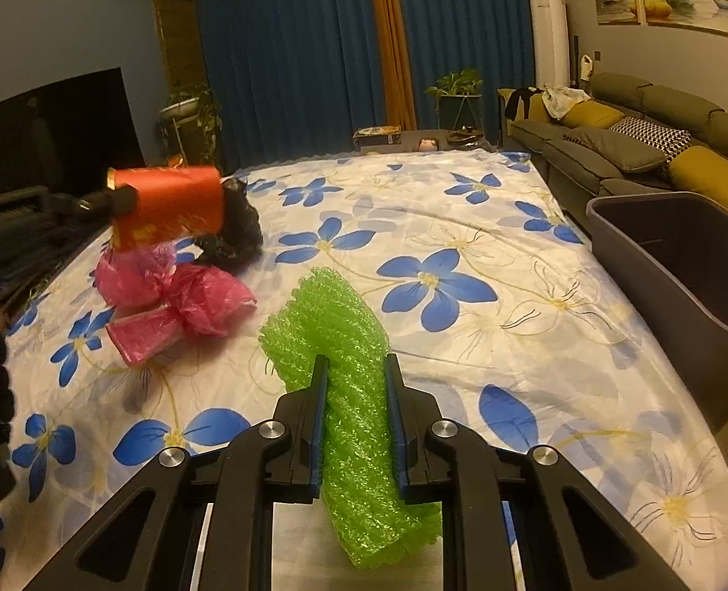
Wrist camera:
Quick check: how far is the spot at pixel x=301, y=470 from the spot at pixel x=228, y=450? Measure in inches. 0.7
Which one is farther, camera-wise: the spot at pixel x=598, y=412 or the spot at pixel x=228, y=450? spot at pixel x=598, y=412
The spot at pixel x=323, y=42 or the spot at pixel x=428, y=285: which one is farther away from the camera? spot at pixel x=323, y=42
